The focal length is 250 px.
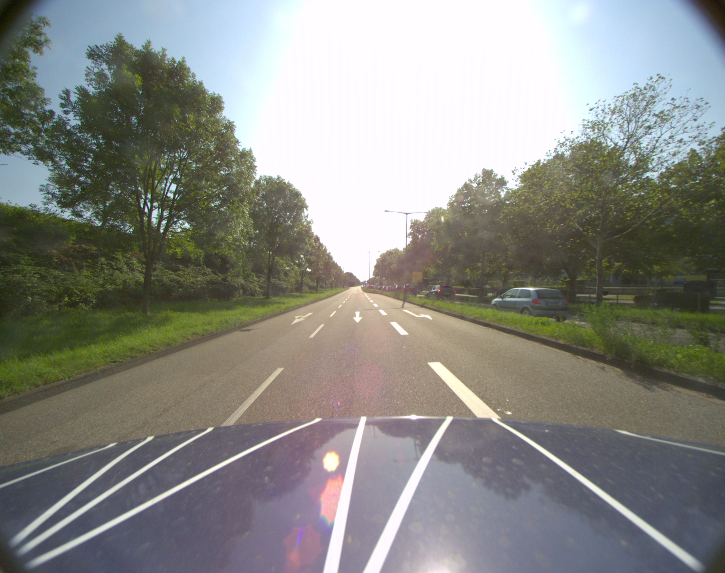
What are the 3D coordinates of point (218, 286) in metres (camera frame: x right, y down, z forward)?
(-12.08, -0.27, 21.09)

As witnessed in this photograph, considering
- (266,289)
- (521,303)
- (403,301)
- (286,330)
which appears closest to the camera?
(286,330)

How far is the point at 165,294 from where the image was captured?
1566 centimetres

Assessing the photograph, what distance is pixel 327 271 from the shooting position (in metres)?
52.8

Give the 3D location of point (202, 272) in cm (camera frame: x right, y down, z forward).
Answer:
(-1428, -153, 2247)

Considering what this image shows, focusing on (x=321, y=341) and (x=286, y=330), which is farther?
(x=286, y=330)

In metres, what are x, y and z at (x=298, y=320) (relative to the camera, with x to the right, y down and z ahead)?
(-3.37, 1.60, 13.10)

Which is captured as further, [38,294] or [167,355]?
[38,294]

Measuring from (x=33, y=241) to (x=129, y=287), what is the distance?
5.57 meters

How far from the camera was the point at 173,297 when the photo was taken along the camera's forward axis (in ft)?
53.2

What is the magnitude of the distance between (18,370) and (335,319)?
9729mm

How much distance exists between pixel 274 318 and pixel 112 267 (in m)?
10.5

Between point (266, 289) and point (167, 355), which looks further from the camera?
point (266, 289)

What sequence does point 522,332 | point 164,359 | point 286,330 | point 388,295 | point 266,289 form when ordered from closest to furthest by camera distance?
point 164,359 → point 522,332 → point 286,330 → point 266,289 → point 388,295

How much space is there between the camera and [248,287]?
25920 millimetres

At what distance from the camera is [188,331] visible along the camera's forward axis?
8349mm

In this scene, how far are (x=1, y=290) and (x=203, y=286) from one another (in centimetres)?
1185

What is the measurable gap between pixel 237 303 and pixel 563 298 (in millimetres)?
19051

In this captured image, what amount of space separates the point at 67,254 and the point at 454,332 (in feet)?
65.6

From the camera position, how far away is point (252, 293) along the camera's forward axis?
2634 cm

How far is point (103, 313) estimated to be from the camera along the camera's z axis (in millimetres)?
11048

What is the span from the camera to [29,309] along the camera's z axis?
8679 mm

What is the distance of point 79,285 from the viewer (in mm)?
10793
